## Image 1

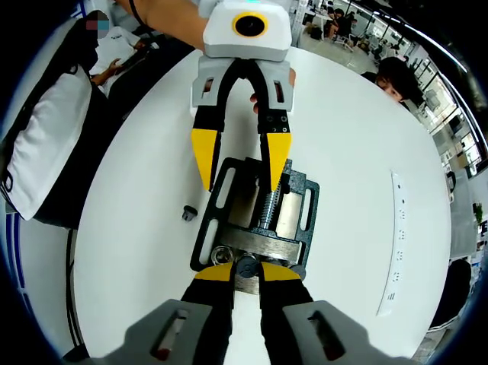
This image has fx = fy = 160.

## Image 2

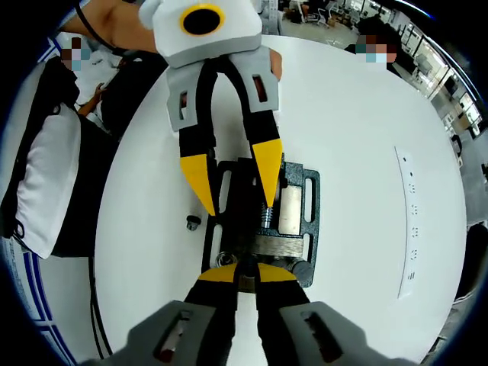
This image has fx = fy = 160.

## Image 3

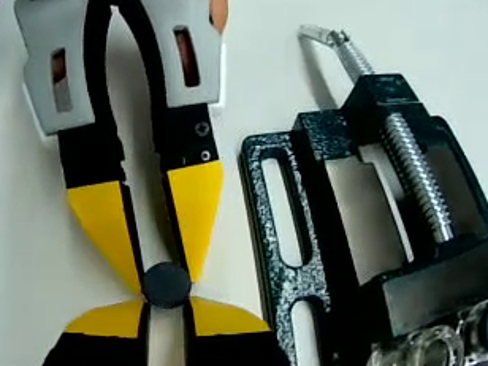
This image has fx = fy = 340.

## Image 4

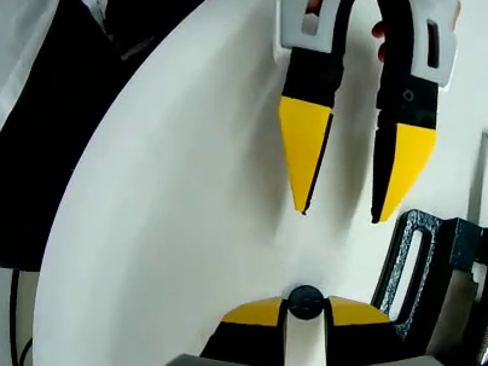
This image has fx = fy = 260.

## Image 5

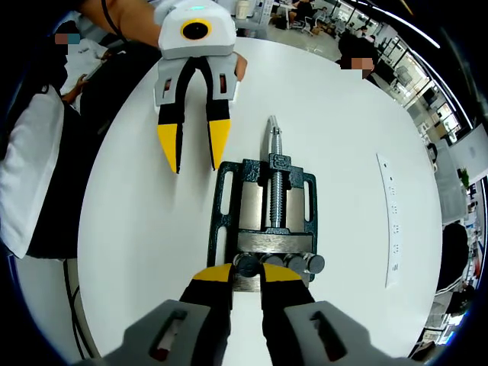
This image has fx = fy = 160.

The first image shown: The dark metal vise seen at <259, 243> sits 14.8 cm from the camera.
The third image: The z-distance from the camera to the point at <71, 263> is 13.4 cm.
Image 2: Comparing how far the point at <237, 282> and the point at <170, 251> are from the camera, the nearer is the point at <237, 282>.
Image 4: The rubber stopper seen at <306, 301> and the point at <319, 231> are 4.2 cm apart.
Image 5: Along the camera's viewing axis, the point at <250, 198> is 18.1 cm out.
